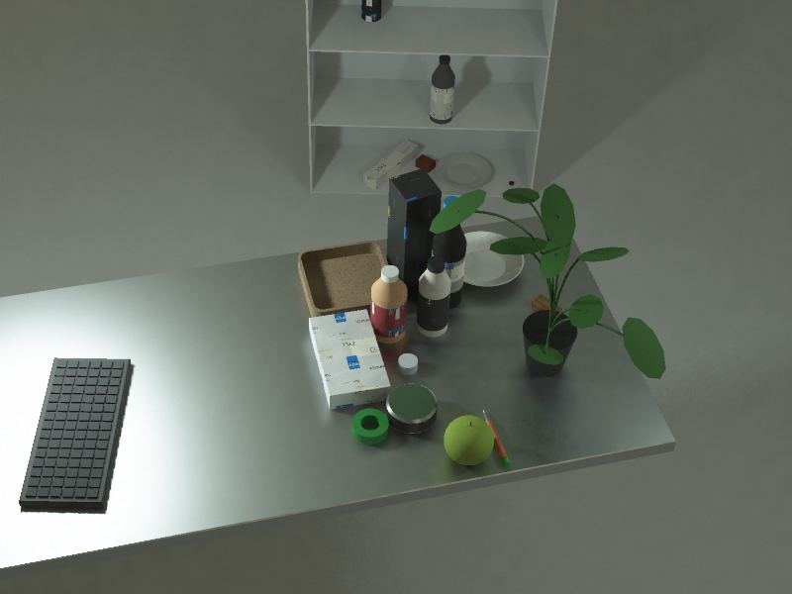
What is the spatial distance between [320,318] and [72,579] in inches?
38.79

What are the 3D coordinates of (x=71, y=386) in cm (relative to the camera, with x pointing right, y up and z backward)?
(-54.2, -15.0, -220.0)

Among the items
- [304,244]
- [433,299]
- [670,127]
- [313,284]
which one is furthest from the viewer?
[670,127]

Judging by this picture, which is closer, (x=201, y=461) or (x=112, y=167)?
(x=201, y=461)

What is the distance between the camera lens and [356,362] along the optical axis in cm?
222.9

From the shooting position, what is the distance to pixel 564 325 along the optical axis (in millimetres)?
2238

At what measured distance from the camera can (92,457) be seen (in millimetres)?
2098

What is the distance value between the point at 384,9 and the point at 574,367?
1.60 m

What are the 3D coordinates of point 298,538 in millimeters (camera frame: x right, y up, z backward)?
(-219, -541, -2950)

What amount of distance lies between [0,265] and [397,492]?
1.83m

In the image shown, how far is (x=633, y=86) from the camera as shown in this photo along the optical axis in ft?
13.69

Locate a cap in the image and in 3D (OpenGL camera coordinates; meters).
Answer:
(408, 363), at (0.021, -0.114, -2.253)

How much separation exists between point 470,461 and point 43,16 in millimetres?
2861

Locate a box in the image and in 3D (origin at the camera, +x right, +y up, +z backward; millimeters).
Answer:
(411, 223), at (27, 129, -2294)

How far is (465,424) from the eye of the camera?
2.09 metres

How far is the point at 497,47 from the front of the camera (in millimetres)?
3450

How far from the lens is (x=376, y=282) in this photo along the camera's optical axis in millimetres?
2250

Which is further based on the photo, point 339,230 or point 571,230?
point 339,230

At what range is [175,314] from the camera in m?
2.35
